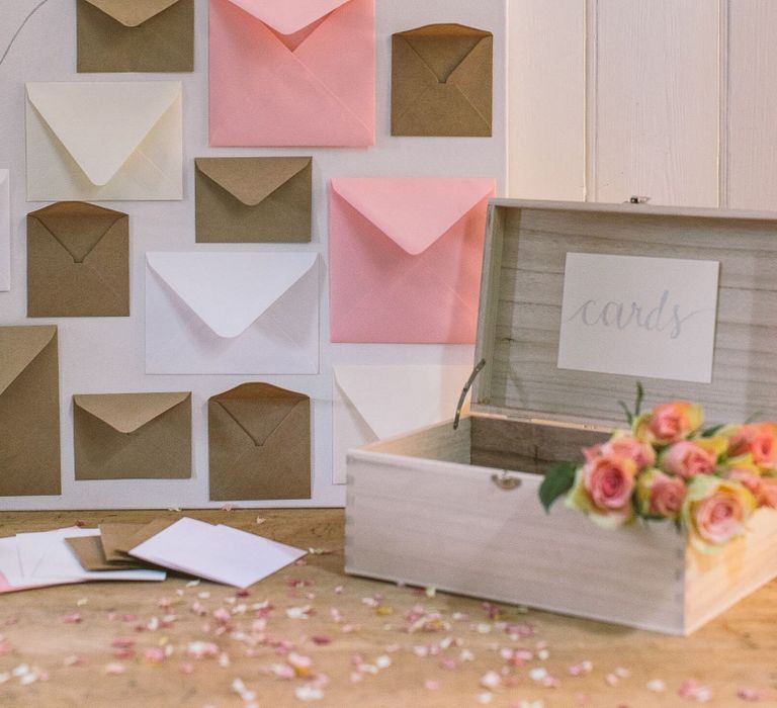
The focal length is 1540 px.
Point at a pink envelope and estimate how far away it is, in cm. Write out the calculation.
Location: (407, 259)
Edges: (380, 342), (431, 180)
Size in pixels = sqrt((431 - 380)**2 + (342 - 180)**2) = 170 px
True size ~ 16.1 cm
Depth = focal length * true size / size in pixels = 1540 * 16.1 / 170 = 145.8 cm
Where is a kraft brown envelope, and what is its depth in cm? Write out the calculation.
Location: (133, 436)
Edges: (75, 436), (190, 436)
Size in pixels = 190 - 75 = 115 px
True size ~ 11.1 cm
Depth = focal length * true size / size in pixels = 1540 * 11.1 / 115 = 148.6 cm
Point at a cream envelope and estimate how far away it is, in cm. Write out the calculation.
Location: (231, 314)
Edges: (146, 312), (318, 314)
Size in pixels = sqrt((318 - 146)**2 + (314 - 312)**2) = 172 px
True size ~ 16.5 cm
Depth = focal length * true size / size in pixels = 1540 * 16.5 / 172 = 147.7 cm
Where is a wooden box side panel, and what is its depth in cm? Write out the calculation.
Location: (507, 545)
Edges: (349, 503), (680, 591)
Size in pixels = sqrt((680 - 349)**2 + (591 - 503)**2) = 342 px
True size ~ 27.3 cm
Depth = focal length * true size / size in pixels = 1540 * 27.3 / 342 = 122.9 cm
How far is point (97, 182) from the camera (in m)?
1.441
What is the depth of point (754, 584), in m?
1.255
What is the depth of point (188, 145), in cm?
145.6
